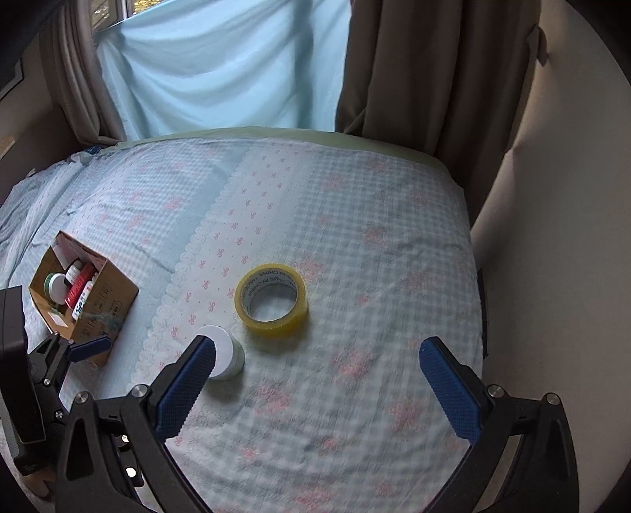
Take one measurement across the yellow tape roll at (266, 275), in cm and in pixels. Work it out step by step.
Real span ≈ 9.3 cm
Edge pixels: (235, 305), (305, 294)
Span in the image = √((305 - 235)² + (305 - 294)²) = 71 px
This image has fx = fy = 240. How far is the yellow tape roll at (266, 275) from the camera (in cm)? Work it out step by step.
Depth = focal length × real span / span in the image = 240 × 9.3 / 71 = 31.4 cm
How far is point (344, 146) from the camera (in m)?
0.536
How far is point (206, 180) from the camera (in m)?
0.491
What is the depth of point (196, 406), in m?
0.258
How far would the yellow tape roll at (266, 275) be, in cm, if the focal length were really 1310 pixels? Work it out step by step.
Depth = focal length × real span / span in the image = 1310 × 9.3 / 71 = 171.6 cm
